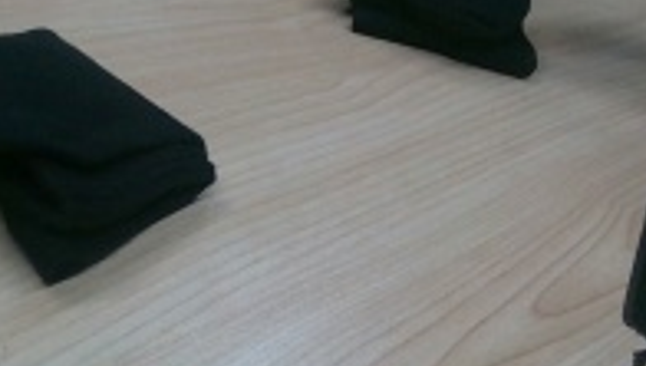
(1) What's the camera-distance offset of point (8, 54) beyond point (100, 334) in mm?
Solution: 39 mm.
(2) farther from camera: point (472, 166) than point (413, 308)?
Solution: Yes.
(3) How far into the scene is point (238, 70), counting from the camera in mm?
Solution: 309 mm.
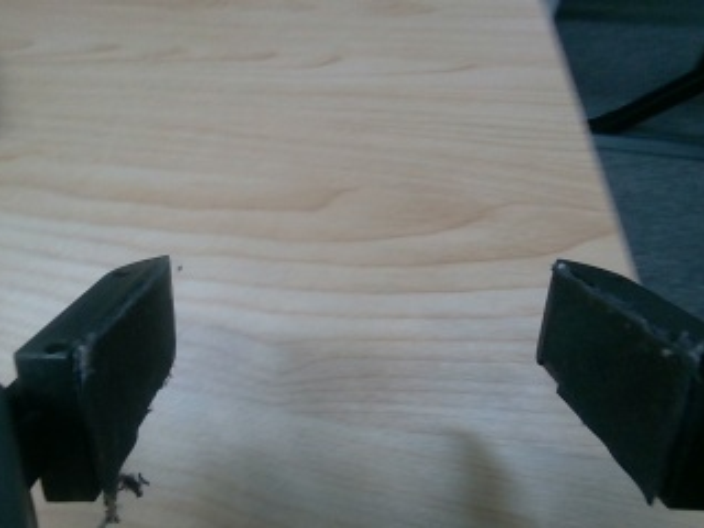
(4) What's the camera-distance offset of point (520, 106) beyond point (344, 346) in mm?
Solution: 80 mm.
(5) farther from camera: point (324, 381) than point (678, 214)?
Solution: No.
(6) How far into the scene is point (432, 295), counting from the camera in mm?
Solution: 146 mm.
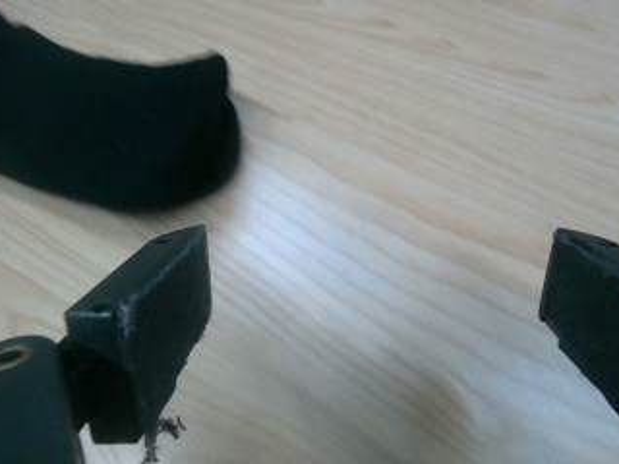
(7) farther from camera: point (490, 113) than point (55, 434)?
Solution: Yes.
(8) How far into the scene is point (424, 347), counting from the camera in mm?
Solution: 132 mm.
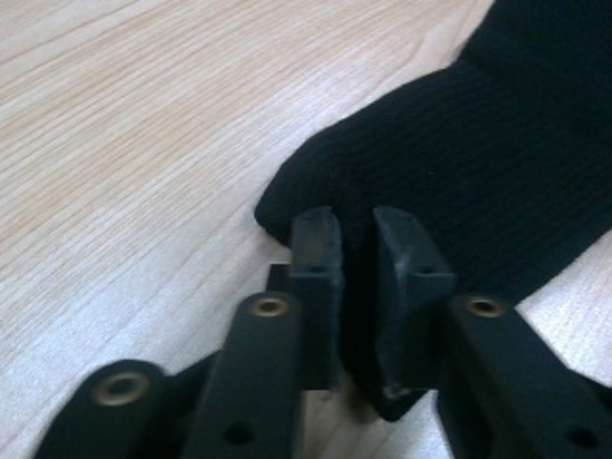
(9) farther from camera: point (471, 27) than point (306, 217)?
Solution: Yes.
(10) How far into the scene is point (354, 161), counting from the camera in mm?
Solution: 103 mm.
